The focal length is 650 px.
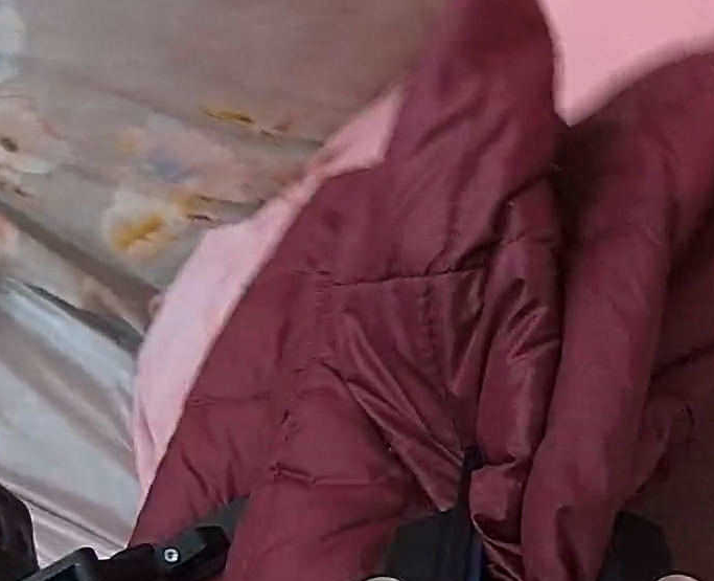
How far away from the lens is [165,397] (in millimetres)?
864

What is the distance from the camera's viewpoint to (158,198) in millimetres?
923

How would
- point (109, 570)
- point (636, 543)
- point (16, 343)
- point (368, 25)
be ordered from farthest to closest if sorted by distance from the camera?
point (16, 343), point (368, 25), point (109, 570), point (636, 543)

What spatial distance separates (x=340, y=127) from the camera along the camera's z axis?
2.692 ft

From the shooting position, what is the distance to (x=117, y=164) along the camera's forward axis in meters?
0.86

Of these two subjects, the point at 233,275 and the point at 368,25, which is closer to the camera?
the point at 368,25

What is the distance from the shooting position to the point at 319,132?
0.83 meters

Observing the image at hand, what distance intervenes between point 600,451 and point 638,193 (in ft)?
0.17

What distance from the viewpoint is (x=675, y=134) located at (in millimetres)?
117

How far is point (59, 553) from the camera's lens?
772mm

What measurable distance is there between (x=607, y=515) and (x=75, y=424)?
96.3 cm

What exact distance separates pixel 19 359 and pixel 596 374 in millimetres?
988

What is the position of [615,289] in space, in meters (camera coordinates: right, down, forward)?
(0.043, 0.000, 0.102)

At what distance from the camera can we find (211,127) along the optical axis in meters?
0.81

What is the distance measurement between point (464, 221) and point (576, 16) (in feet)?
1.20

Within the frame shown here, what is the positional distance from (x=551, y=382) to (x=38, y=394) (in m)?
0.96

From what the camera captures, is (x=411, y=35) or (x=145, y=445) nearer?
(x=411, y=35)

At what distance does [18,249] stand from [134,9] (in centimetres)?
43.7

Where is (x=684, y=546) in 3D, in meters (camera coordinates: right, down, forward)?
(0.090, 0.074, 0.157)

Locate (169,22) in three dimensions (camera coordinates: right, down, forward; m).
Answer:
(-0.223, -0.292, 0.664)

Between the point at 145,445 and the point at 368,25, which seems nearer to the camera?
the point at 368,25

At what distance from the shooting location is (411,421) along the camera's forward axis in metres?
0.12

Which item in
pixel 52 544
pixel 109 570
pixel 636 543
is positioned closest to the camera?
pixel 636 543
